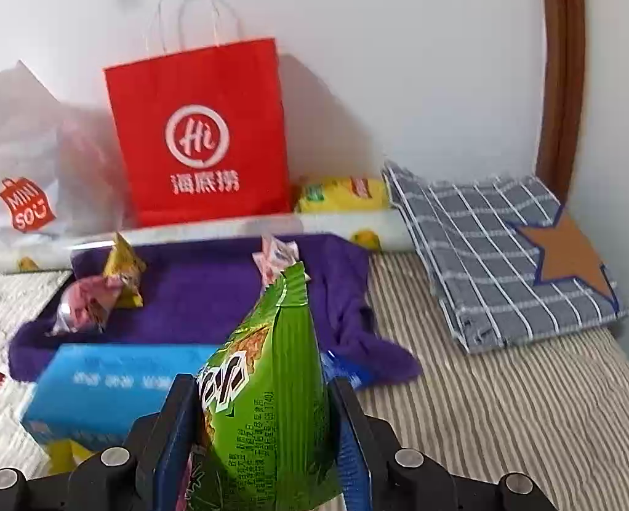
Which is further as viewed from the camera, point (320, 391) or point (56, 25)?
point (56, 25)

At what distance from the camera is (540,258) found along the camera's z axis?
1.364 feet

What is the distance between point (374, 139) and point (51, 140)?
47.9cm

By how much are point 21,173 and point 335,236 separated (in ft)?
1.450

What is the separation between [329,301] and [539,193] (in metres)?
0.375

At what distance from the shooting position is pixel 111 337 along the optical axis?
1.124ft

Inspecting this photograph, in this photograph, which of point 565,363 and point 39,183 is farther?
point 39,183

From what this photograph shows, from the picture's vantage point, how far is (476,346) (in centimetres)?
31.4

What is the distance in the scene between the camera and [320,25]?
48.0 centimetres

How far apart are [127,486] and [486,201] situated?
54.0cm

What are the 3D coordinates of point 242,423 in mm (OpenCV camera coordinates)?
(-17, 41, 85)

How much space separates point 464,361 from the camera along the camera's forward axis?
32.0 centimetres

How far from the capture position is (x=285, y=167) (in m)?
0.487

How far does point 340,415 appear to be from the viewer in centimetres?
9.2

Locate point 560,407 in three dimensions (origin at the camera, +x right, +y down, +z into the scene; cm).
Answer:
(22.2, 12.5, 26.3)

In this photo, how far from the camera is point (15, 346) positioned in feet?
0.915
